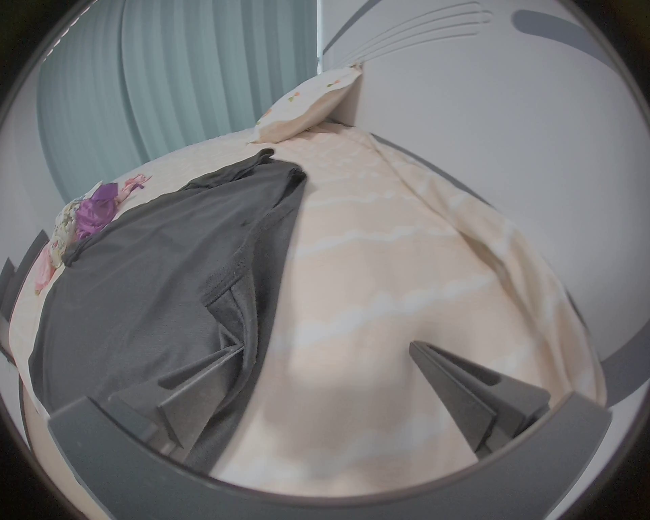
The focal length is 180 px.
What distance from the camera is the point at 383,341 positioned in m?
0.097

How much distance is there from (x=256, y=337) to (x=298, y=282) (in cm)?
5.4

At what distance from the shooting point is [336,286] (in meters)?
0.129

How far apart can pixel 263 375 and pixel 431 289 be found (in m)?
0.134

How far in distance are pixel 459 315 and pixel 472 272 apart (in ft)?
0.196

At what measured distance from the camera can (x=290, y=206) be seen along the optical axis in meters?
0.195

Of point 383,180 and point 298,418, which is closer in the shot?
point 298,418

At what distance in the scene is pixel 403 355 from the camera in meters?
0.091

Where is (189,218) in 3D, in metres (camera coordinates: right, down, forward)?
(-0.182, -0.055, 0.197)

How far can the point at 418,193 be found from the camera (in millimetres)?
237

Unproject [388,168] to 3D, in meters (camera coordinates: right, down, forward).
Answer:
(0.123, -0.174, 0.301)

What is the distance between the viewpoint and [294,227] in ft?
0.582

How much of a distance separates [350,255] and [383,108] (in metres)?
0.417

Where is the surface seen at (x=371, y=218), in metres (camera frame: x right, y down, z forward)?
(0.053, -0.047, 0.191)

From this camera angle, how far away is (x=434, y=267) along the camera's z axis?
5.60 inches

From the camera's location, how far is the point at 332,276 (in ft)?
0.445

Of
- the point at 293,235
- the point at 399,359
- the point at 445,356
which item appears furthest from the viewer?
the point at 293,235

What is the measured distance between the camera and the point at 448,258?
152mm

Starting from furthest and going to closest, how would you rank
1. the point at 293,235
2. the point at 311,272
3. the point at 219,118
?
the point at 219,118 → the point at 293,235 → the point at 311,272

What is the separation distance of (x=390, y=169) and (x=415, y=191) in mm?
89

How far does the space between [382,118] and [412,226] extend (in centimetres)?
35.4

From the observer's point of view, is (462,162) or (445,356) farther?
(462,162)

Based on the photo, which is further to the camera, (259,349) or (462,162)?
(462,162)
